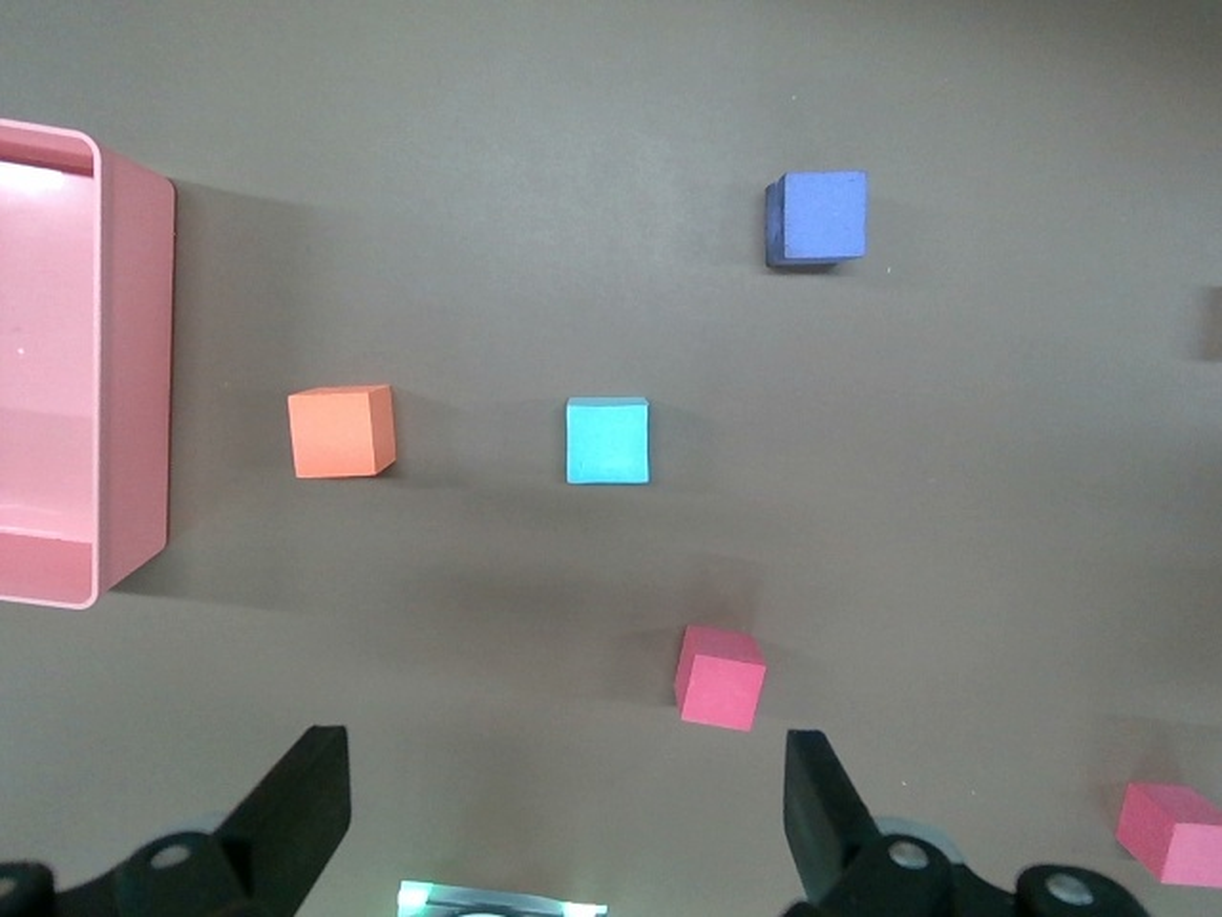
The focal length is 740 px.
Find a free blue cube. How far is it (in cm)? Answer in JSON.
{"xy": [608, 428], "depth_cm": 55.2}
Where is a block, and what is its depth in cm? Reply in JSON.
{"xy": [340, 425], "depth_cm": 54.4}
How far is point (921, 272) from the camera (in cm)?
59.1
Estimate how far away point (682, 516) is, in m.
0.627
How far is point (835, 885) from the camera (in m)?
0.102
